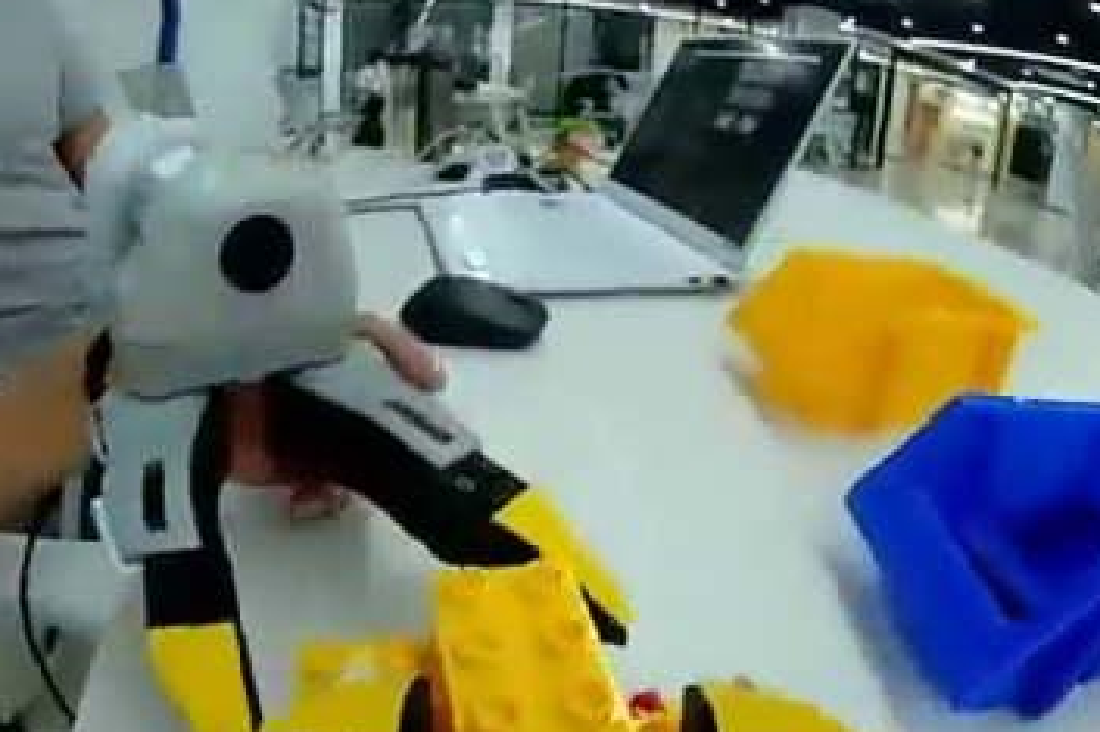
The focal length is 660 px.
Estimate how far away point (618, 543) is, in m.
0.261
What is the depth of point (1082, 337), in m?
0.564
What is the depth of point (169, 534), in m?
0.134
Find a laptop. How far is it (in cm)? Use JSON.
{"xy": [696, 169], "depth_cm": 64.5}
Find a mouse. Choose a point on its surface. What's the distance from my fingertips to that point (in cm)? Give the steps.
Where the fingertips would meet: at (607, 644), depth ≈ 12.8 cm
Mouse: at (478, 309), depth ≈ 41.6 cm
Ahead = object depth - fingertip depth = 41.6 - 12.8 = 28.8 cm
Right of the fingertips ≈ -5.9 cm
Down from the fingertips ≈ -9.8 cm
Total distance = sqrt(ahead^2 + right^2 + down^2) = sqrt(28.8^2 + (-5.9)^2 + (-9.8)^2) = 31.0 cm
